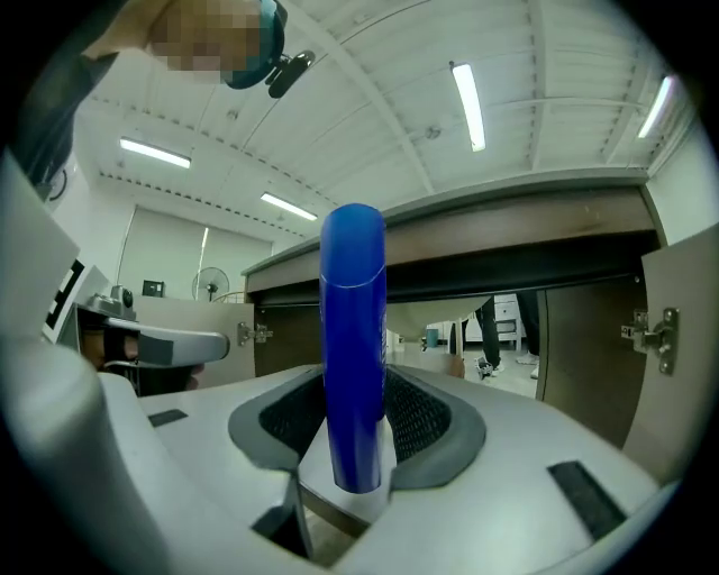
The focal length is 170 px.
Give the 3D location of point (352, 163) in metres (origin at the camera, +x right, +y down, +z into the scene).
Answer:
(-0.115, -1.825, 2.256)

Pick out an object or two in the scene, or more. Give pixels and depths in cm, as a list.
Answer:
- upright blue bottle (354, 359): 7.6 cm

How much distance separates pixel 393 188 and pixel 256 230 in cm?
332.8

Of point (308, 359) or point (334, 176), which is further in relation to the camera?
point (334, 176)

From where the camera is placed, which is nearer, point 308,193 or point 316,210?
point 308,193

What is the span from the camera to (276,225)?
401.9cm

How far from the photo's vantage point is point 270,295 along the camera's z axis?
0.345 meters

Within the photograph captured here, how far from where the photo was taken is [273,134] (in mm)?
1600

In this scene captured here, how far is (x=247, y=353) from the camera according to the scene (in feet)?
1.136

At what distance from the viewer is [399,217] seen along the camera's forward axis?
181mm

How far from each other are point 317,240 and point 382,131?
2.402m

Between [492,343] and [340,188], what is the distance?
10.247 feet

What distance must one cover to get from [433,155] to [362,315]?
2940 millimetres

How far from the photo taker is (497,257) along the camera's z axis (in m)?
0.131

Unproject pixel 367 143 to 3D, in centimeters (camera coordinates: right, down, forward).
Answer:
(10.9, -189.3, 189.8)

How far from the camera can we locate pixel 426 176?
2.316m

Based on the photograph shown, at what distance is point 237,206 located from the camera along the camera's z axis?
117.51 inches

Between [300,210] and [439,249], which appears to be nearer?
[439,249]
